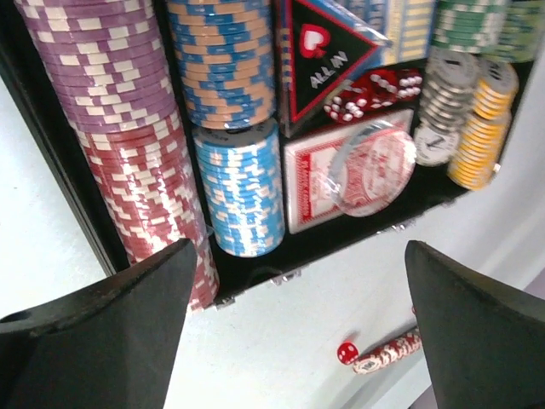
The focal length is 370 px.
Identify the one closer to the camera: the point at 275,158 or the point at 268,65.
the point at 268,65
For the log: distance between the point at 341,89 and the point at 268,65?
4.6 cm
Estimate how far from the lens the point at 341,89 is.
17.9 cm
What depth would a depth sensor at the camera report for the point at 205,352?
30.4 cm
camera to the point at 467,98 distance pls
21.6 cm
What distance is the point at 149,106 from the camera at?
13.5 cm
Estimate the camera's range to the point at 25,37.
12.5 cm
